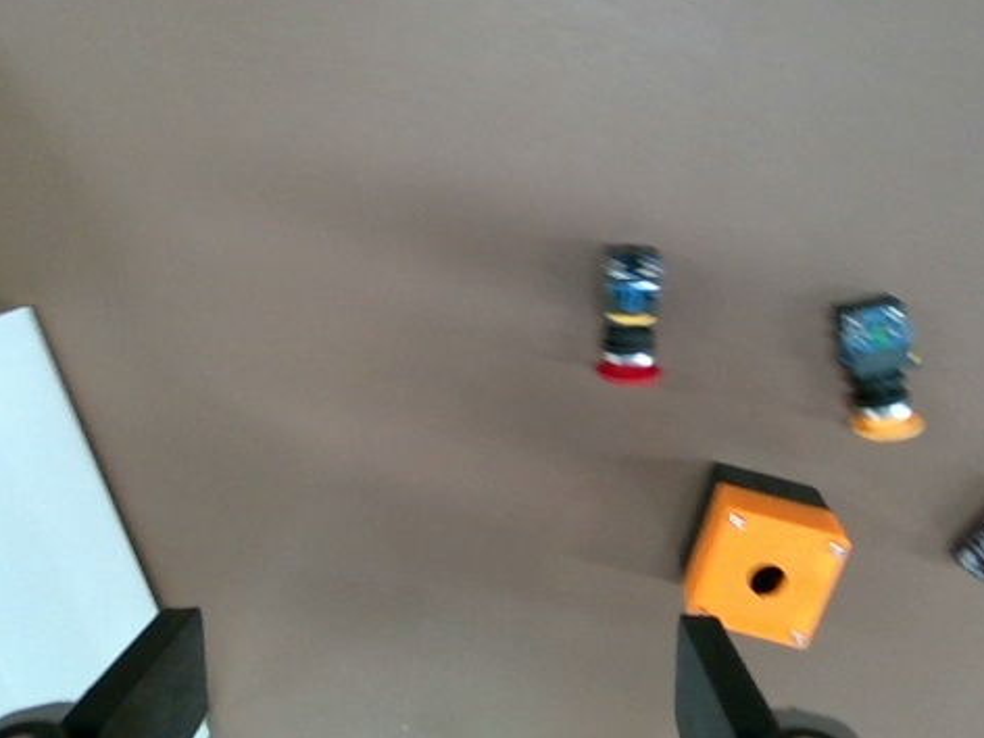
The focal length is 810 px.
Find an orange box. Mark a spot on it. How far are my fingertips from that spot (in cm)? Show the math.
Where the fingertips would meet: at (448, 634), depth ≈ 16.4 cm
Orange box: at (772, 547), depth ≈ 46.5 cm
Forward = object depth - fingertip depth = 46.5 - 16.4 = 30.1 cm
Right of the fingertips ≈ 16.8 cm
Down from the fingertips ≈ 6.0 cm
Total distance = √(forward² + right² + down²) = √(30.1² + 16.8² + 6.0²) = 35.0 cm
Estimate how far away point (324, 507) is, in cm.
55.6
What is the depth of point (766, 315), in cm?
48.4
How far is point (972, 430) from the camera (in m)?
0.494
